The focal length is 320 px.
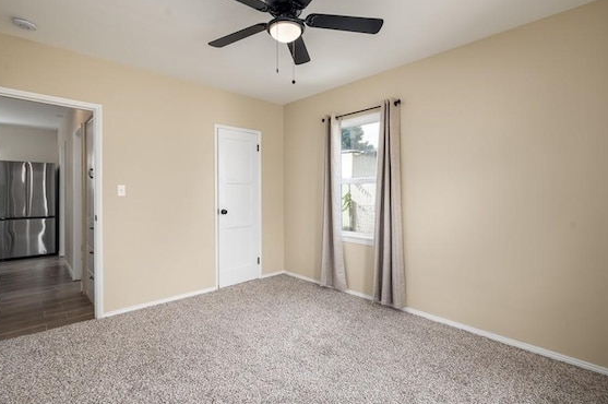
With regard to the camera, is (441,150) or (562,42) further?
(441,150)

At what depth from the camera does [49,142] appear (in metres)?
6.47

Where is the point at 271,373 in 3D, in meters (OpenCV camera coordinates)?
(-0.22, 1.15, 2.19)

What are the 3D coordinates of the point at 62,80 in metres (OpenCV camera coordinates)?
(-2.17, -1.10, 2.84)

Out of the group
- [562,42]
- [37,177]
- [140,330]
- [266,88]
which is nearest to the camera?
[562,42]

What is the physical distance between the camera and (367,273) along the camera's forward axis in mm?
3717

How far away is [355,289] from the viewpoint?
12.6ft

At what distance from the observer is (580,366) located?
91.8 inches

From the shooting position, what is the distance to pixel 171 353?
2451 millimetres

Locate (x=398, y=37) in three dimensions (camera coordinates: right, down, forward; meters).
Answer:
(0.80, -1.39, 2.70)

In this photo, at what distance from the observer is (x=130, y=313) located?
10.5 feet

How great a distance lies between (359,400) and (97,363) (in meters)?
1.84

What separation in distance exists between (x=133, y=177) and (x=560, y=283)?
3837 millimetres

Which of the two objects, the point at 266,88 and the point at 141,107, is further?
the point at 266,88

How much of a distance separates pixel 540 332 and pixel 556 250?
0.64 meters

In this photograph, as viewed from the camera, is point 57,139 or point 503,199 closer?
point 503,199

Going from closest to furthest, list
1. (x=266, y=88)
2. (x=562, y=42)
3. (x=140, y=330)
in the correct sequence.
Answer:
1. (x=562, y=42)
2. (x=140, y=330)
3. (x=266, y=88)

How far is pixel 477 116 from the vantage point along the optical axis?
279cm

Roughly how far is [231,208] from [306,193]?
102cm

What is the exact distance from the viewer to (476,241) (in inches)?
112

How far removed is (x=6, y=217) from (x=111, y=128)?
4.42m

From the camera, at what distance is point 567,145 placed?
2353 millimetres

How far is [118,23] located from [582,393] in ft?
13.3
